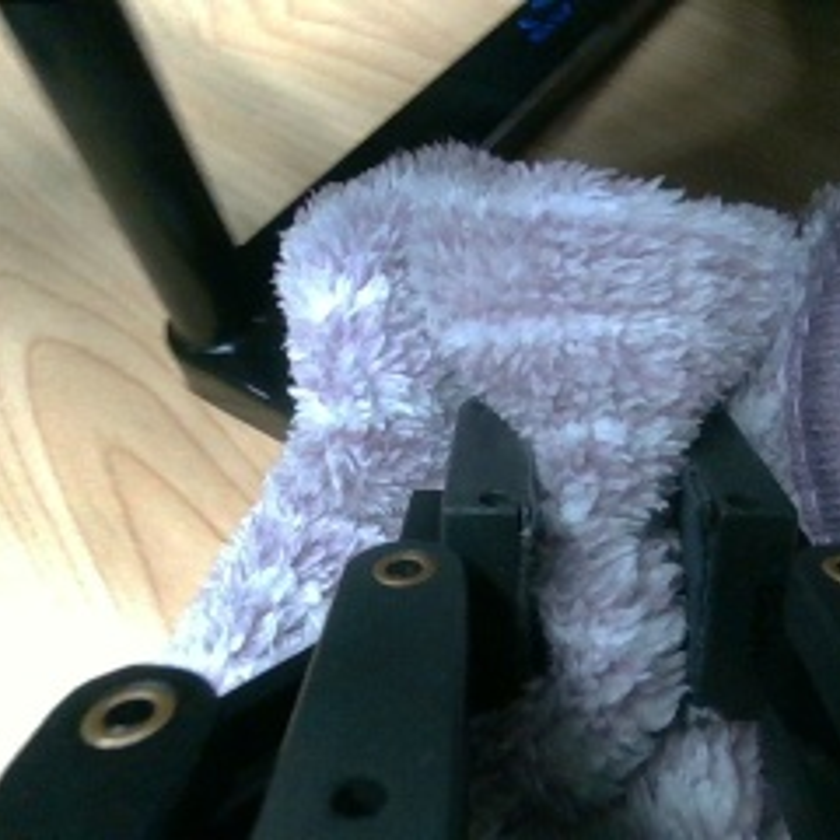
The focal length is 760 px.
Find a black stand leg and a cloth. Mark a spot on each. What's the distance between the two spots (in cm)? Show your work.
Black stand leg: pixel (127, 169), depth ≈ 11.5 cm
Cloth: pixel (589, 281), depth ≈ 10.6 cm
Difference across the image ≈ 7.2 cm
Depth difference = 11.5 - 10.6 = 0.9 cm
Distance = √(difference across the image² + depth difference²) = √(7.2² + 0.9²) = 7.3 cm
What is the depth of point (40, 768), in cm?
5.3
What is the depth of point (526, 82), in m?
0.193
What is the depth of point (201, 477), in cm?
14.0
